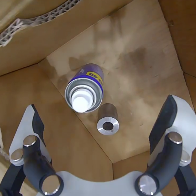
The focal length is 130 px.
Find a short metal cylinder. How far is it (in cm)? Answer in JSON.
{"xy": [107, 120], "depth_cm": 21.6}
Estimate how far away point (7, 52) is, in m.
0.097
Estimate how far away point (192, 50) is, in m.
0.165
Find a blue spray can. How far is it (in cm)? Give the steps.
Location: (84, 91)
Endpoints: (65, 88), (103, 88)
Size in the image = 103 − 65 = 38 px
True size ≈ 4.2 cm
Distance from the camera = focal length × true size ÷ size in the image = 130 × 4.2 ÷ 38 = 14.4 cm
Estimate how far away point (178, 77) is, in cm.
23.4
